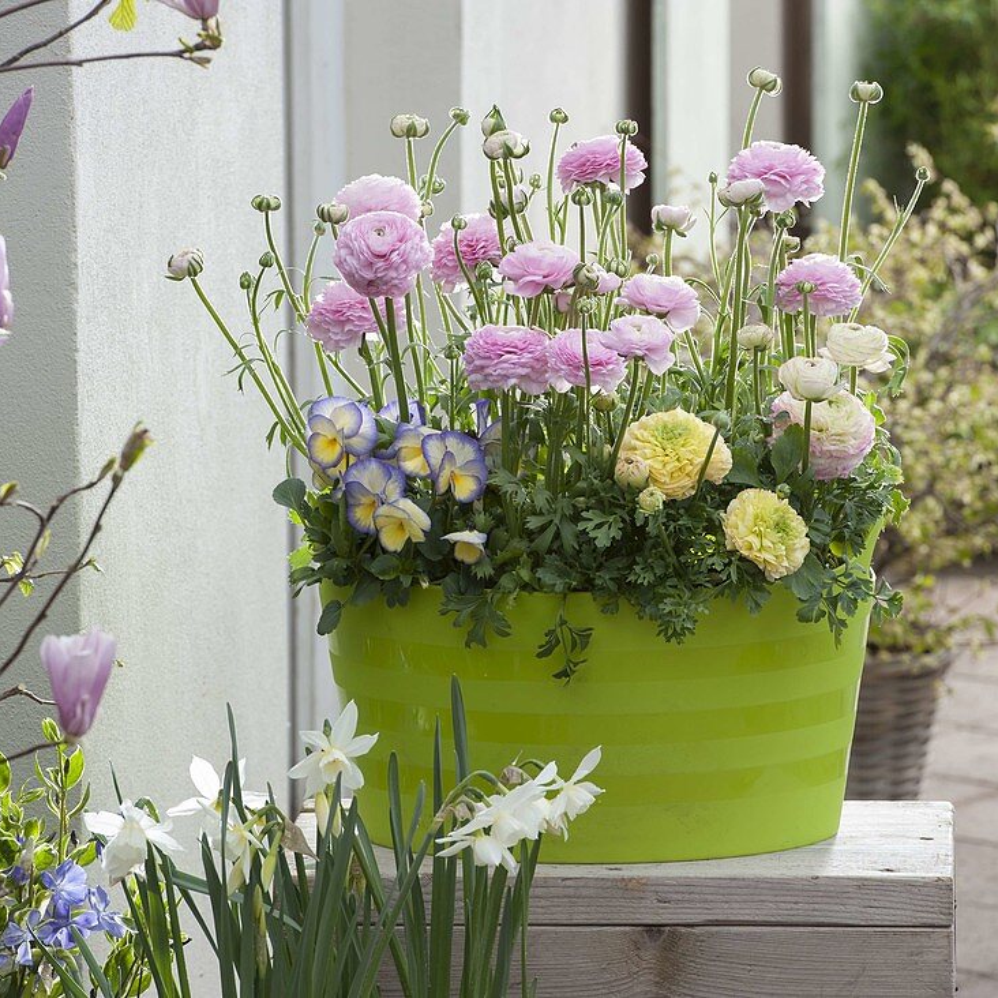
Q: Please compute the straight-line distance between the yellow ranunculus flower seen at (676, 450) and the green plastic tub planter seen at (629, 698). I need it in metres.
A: Best guess: 0.19 m.
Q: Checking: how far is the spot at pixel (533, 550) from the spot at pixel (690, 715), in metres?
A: Best guess: 0.17 m.
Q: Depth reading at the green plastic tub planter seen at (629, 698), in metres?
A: The depth is 1.89 m.
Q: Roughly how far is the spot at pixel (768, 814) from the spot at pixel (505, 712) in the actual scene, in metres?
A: It's about 0.21 m.
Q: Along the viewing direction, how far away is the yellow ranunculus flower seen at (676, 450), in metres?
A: About 1.84 m.
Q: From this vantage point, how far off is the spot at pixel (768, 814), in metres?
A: Somewhere near 1.95 m.
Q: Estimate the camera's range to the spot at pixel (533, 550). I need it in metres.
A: That's 1.87 m.
